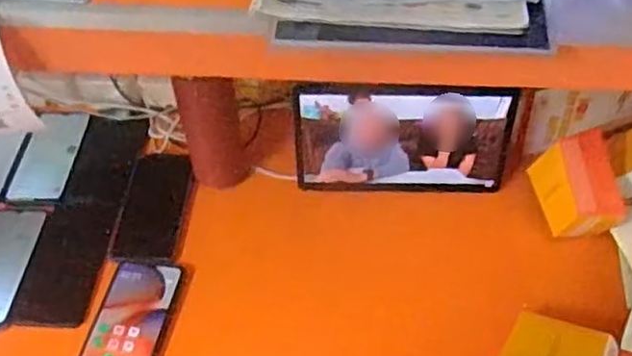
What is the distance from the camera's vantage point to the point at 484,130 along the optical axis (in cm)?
77.3

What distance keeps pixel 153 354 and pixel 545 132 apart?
526mm

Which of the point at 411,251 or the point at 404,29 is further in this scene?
the point at 411,251

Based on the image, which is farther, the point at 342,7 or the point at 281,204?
the point at 281,204

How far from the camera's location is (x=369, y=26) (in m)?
0.541

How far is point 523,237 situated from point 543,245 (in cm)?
2.7

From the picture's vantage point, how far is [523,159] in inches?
34.09

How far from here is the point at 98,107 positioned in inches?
36.98

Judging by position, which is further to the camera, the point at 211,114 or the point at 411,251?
the point at 411,251

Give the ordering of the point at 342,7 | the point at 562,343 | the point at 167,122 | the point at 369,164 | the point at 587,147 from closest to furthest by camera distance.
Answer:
1. the point at 342,7
2. the point at 562,343
3. the point at 587,147
4. the point at 369,164
5. the point at 167,122

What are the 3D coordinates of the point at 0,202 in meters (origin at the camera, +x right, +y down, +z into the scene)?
(-0.373, 0.030, 0.844)

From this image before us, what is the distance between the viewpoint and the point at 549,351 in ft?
2.121

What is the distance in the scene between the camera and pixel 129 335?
0.729 m

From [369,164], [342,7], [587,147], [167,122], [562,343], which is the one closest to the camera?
[342,7]

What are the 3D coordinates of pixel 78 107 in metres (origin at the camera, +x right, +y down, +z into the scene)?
(-0.313, -0.093, 0.939)

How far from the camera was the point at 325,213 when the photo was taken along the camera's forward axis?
0.881 m

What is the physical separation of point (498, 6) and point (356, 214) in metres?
0.403

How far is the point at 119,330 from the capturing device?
730 mm

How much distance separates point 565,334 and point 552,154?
0.677 ft

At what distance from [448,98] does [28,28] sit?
41.3 centimetres

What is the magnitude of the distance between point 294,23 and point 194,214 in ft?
1.216

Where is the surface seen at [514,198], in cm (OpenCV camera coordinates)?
(24.8, 2.6, 85.3)

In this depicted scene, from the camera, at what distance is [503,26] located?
52.9 centimetres
